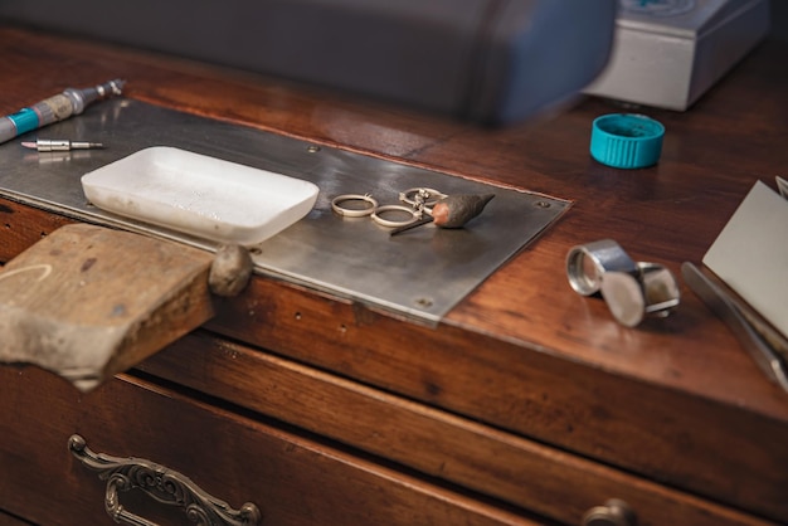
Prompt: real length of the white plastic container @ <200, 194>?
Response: Looks like 110 mm.

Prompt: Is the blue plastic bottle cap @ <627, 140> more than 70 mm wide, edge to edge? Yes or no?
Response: No.

